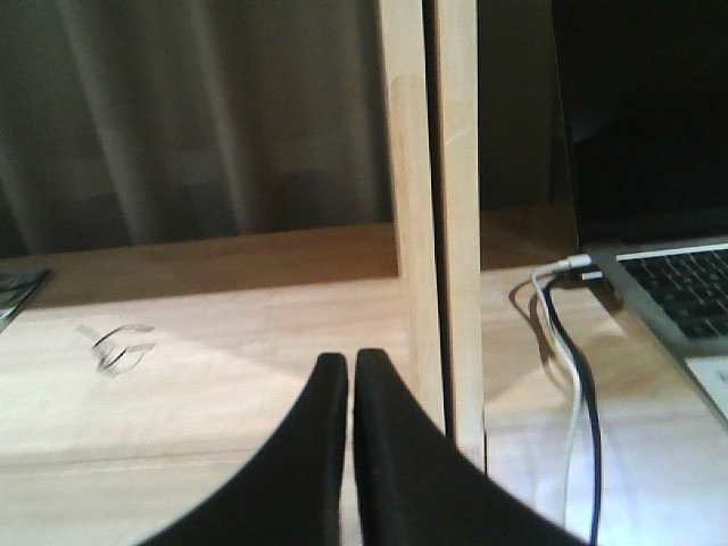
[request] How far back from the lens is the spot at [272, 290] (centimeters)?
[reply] The depth is 50.9cm.
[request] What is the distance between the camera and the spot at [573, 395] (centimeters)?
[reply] Around 34.8cm.
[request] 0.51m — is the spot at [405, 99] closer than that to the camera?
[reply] Yes.
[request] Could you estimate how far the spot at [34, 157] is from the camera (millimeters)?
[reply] Looks like 687mm.
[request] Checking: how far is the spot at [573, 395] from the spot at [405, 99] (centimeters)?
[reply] Close to 21.2cm.
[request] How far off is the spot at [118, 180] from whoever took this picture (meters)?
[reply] Its depth is about 0.657m.
